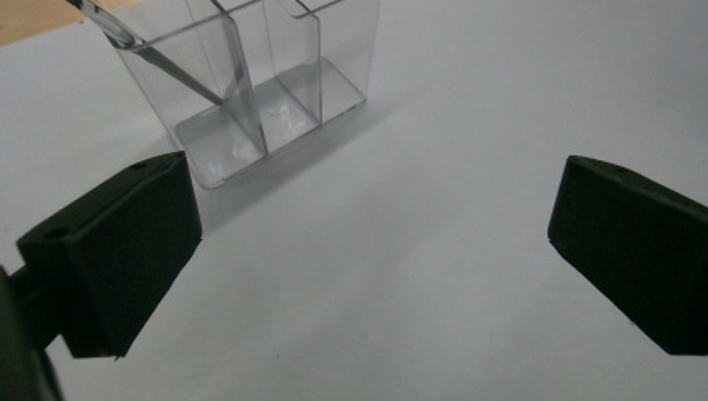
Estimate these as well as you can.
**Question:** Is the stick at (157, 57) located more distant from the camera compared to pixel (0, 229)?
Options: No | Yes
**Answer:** No

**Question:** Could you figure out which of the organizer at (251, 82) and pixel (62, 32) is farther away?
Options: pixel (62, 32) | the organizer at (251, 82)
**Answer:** pixel (62, 32)

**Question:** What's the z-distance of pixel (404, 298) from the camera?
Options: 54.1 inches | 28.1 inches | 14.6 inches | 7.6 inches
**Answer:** 7.6 inches

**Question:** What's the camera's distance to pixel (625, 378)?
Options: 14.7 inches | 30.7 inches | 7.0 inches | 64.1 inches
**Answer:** 7.0 inches

